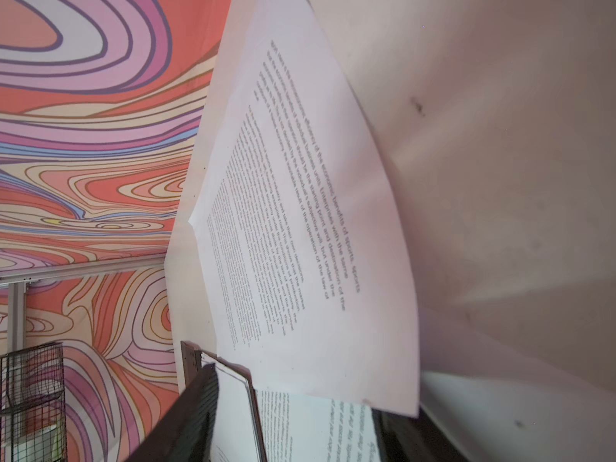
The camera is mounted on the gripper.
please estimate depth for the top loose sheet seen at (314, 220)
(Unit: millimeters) About 139 millimeters.
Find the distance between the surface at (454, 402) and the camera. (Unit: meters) It's 0.086 meters away.
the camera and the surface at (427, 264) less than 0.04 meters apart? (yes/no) No
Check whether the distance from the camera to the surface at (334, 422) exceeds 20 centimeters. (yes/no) No
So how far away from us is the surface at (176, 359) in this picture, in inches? It's about 29.0 inches away.
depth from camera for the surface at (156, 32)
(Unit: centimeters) Looks like 25.0 centimeters.
